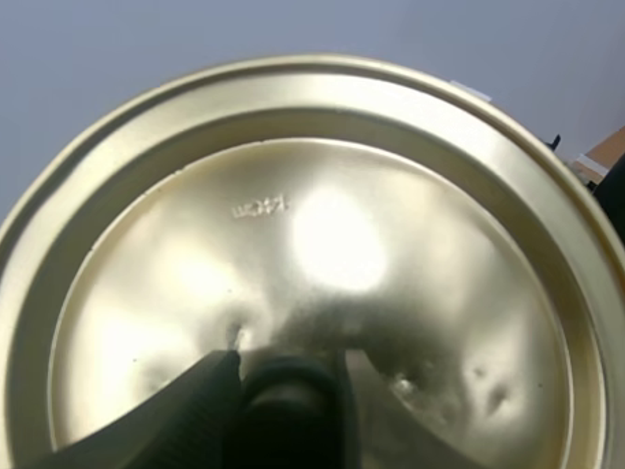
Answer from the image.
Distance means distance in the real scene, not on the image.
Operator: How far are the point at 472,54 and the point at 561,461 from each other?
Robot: 15.6 inches.
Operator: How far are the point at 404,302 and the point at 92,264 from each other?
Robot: 3.2 inches.
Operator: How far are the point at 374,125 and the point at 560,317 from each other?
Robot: 2.6 inches.
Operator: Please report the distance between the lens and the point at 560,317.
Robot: 5.1 inches.
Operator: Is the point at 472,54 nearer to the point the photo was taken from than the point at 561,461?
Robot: No.
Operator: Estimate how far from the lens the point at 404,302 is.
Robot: 5.2 inches.
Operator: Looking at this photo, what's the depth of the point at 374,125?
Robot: 5.1 inches.
